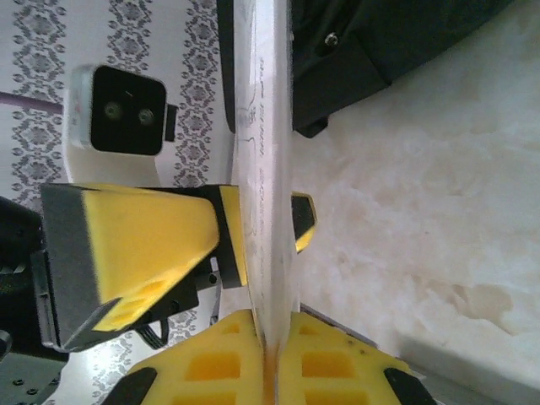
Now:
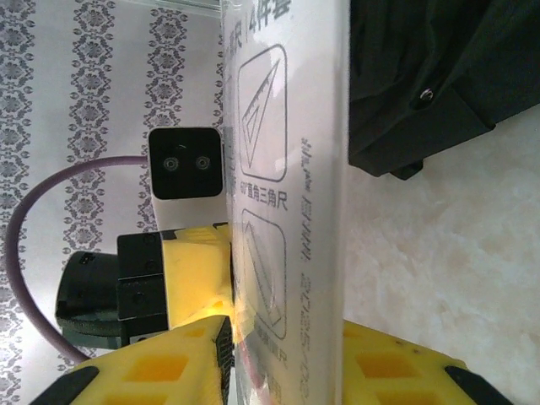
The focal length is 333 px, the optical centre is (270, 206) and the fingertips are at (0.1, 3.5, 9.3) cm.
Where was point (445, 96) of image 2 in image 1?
[347, 44]
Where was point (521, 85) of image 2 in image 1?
[415, 40]
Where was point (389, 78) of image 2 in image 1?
[297, 19]
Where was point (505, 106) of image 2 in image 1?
[401, 62]
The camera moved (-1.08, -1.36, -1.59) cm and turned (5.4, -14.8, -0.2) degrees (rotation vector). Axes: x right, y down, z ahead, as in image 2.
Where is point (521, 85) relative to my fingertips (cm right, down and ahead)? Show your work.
In image 1: (415, 40)
Lens distortion: small
With the camera's turn undone = (415, 40) rotated by (-5.4, 14.8, 0.2) degrees = (524, 55)
Shift in y = 55 − 85 = -30 px
Pixels from centre = 55 − 206 = -151 px
Depth = (focal length × move down − pixels from centre × move ahead) / shift = (333 × (-1.36) − (-151) × (-1.59)) / (-30) = (-452.88 − 240.09) / (-30) = -692.97 / (-30) = 23.1 cm
Right of the camera ≈ 17.7 cm
Down from the camera ≈ -8.5 cm
Offset = (right, down, depth) − fingertips = (17.7, -8.5, 23.1) − (0.1, 3.5, 9.3) = (17.6, -12.0, 13.8) cm
Between the fingers? no
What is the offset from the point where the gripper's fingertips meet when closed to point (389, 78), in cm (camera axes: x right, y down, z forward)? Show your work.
In image 1: (297, 19)
Lens distortion: small
With the camera's turn undone = (297, 19) rotated by (-5.4, 14.8, 0.2) degrees = (385, 50)
Shift in y = 50 − 78 = -28 px
Pixels from centre = 50 − 206 = -156 px
Depth = (focal length × move down − pixels from centre × move ahead) / shift = (333 × (-1.36) − (-156) × (-1.59)) / (-28) = (-452.88 − 248.04) / (-28) = -700.92 / (-28) = 25.0 cm
Right of the camera = (x − centre x) × depth / focal length = (389 − 270) × 25.0 / 333 = 8.9 cm
Down from the camera = (y − centre y) × depth / focal length = (78 − 206) × 25.0 / 333 = -9.6 cm
Offset = (right, down, depth) − fingertips = (8.9, -9.6, 25.0) − (0.1, 3.5, 9.3) = (8.8, -13.1, 15.7) cm
Between the fingers? no
